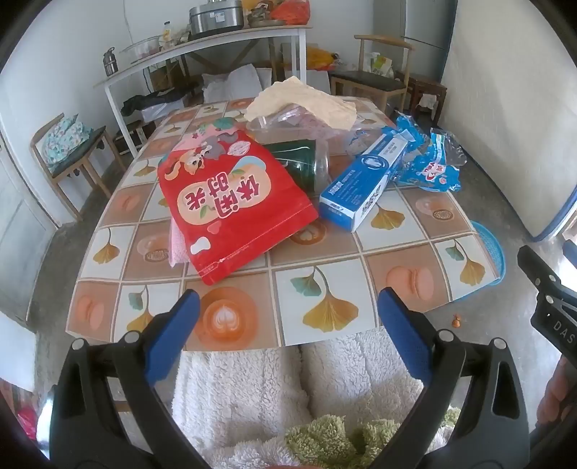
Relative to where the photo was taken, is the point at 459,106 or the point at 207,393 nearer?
the point at 207,393

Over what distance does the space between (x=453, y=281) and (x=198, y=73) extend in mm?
2356

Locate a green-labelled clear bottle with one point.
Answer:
[307, 162]

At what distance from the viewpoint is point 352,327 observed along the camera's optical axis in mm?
180

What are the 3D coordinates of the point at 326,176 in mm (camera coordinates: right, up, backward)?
(42, 61, -245)

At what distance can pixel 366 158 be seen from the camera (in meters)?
0.27

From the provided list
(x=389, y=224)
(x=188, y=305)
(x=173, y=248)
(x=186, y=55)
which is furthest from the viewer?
(x=186, y=55)

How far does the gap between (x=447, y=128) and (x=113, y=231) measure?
83.72 inches

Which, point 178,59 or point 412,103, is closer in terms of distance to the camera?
point 412,103

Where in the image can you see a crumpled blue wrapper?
(432,162)

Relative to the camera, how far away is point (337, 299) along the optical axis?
0.637ft

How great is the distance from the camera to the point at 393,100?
49.59 inches

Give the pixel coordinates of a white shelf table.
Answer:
[202,47]

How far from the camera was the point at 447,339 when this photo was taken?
57mm

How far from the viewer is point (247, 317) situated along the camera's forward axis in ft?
0.62

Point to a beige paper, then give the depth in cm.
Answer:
[303, 101], 21.4 cm

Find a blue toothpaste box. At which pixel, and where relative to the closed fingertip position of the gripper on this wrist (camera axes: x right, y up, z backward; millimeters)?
[364, 184], offset (86, 87, -109)

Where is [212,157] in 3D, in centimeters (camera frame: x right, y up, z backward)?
(-8.6, 8.1, -22.7)

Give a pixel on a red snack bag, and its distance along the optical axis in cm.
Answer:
(230, 201), 20.8 cm

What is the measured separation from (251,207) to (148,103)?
1.34 metres

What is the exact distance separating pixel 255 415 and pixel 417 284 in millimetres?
205

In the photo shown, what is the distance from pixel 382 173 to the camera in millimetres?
251

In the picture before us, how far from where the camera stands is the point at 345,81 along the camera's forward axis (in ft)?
3.45
